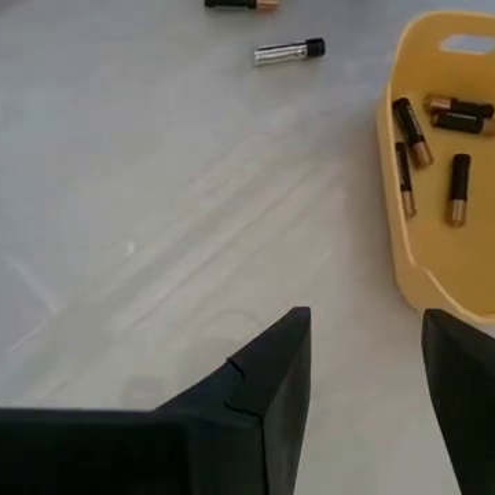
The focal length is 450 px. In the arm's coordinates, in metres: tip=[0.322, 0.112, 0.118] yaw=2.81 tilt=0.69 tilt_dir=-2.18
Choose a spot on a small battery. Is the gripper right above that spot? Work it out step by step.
Small battery: pixel (271, 54)
Spot straight below the gripper: (281, 363)
Error right in the image ≈ -0.012 m
Error up in the image ≈ 0.170 m
Image right, in the arm's axes = (cos(yaw), sin(yaw)) = (cos(2.81), sin(2.81)) = (-0.946, 0.326)
Image up, in the arm's axes = (-sin(yaw), cos(yaw)) = (-0.326, -0.946)
Move = error right · image right + error up · image up = -0.012 · (-0.946, 0.326) + 0.170 · (-0.326, -0.946) = (-0.044, -0.165) m
Target = tip + move = (0.322, 0.112) + (-0.044, -0.165) = (0.278, -0.053) m
Length of the move = √((-0.044)² + (-0.165)²) = 0.171 m
Lined up (within 0.02 m)? 0.171 ≥ 0.02, so no
